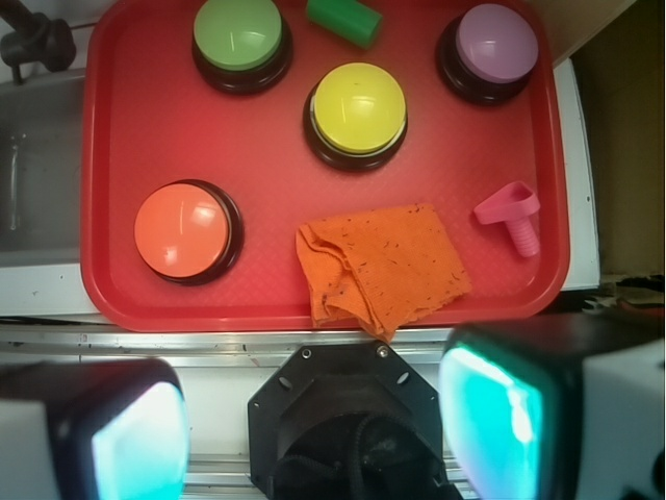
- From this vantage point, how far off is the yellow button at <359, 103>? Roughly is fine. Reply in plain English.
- The picture puts the yellow button at <359, 103> at a depth of 0.26 m.
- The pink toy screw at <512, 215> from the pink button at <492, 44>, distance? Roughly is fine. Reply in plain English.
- The straight-line distance between the pink toy screw at <512, 215> and the pink button at <492, 44> is 0.14 m.
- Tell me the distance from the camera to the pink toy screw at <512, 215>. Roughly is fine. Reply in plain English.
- The depth of the pink toy screw at <512, 215> is 0.27 m.
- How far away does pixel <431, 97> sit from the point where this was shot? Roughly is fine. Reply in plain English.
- Pixel <431, 97> lies at roughly 0.30 m from the camera.
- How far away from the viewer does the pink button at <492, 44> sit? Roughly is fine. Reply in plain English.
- Relative to the camera, the pink button at <492, 44> sits at a depth of 0.27 m.
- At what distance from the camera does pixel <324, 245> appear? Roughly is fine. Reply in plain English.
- Measured from the camera, pixel <324, 245> is 0.27 m away.
